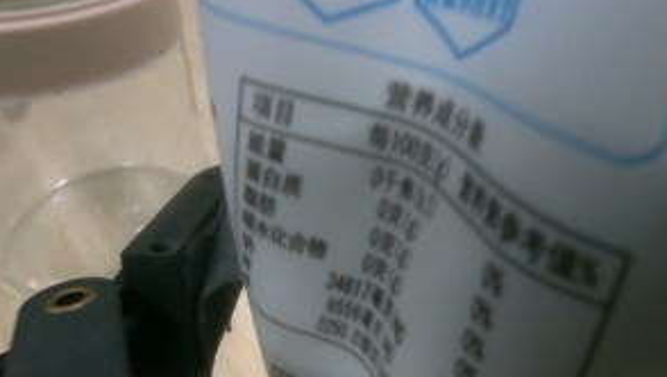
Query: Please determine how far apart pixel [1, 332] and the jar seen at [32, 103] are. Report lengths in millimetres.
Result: 77 mm
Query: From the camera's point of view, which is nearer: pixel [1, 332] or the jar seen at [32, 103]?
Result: the jar seen at [32, 103]
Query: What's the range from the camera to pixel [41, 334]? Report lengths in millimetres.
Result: 68 mm
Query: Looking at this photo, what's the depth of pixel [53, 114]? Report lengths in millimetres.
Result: 129 mm
